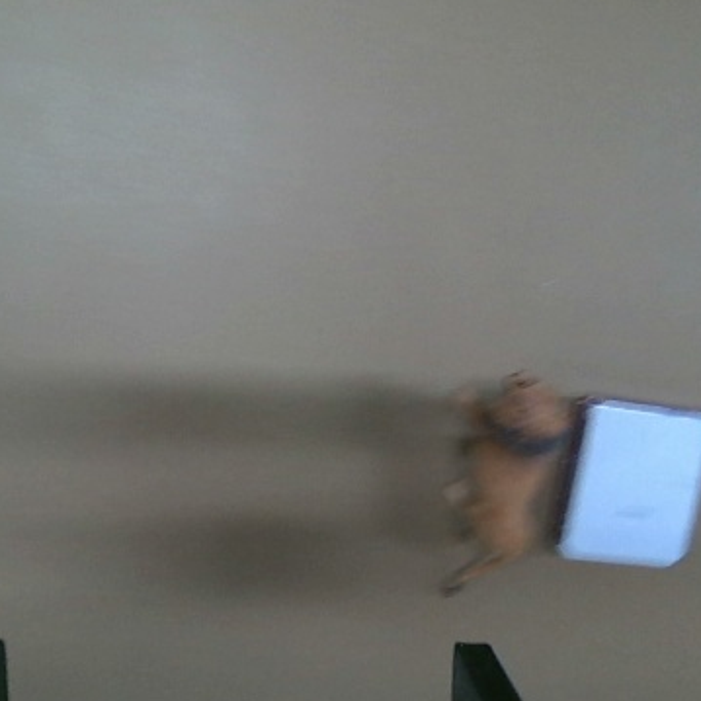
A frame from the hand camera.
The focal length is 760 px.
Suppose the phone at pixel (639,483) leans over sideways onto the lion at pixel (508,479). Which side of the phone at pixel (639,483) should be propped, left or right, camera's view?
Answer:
left
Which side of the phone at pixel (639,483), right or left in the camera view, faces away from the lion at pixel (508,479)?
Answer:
right
